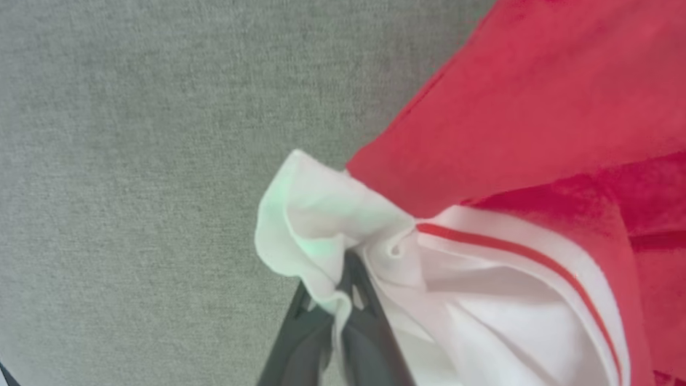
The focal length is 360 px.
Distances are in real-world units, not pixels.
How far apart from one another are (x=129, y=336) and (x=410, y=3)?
0.194 m

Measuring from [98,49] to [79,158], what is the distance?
4.5 cm

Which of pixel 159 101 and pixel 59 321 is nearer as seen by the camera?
pixel 159 101

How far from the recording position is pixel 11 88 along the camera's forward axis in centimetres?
14.3

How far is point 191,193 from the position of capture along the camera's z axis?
14.3 cm

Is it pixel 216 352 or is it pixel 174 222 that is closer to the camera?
pixel 174 222

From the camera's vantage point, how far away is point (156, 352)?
0.173 metres

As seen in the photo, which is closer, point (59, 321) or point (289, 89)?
point (289, 89)

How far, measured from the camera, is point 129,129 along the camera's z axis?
13.9cm

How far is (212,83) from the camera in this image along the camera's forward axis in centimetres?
13.1

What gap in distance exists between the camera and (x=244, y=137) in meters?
0.135

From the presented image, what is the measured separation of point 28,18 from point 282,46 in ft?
0.328

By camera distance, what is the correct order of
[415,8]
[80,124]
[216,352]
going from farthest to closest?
[216,352], [80,124], [415,8]

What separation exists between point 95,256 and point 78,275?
0.018m

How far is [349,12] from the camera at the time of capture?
12.0 cm

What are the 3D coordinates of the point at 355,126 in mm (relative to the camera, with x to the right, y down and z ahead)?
(4, -24, 130)

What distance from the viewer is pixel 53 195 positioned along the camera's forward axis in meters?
0.153

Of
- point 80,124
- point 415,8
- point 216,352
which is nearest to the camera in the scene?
point 415,8

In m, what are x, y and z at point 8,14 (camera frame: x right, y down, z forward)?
(-0.128, -0.069, 0.135)

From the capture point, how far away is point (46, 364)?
190mm

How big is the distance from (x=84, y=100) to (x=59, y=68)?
1.5 centimetres

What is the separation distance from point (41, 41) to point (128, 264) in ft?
0.309

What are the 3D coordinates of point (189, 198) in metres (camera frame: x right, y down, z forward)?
(-0.062, 0.002, 0.144)
